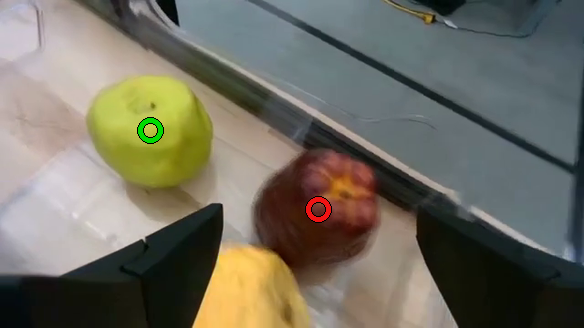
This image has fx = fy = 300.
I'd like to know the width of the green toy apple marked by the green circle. ~0.067 meters
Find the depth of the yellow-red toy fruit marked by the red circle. ~0.146 meters
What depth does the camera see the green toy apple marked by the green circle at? ~0.172 meters
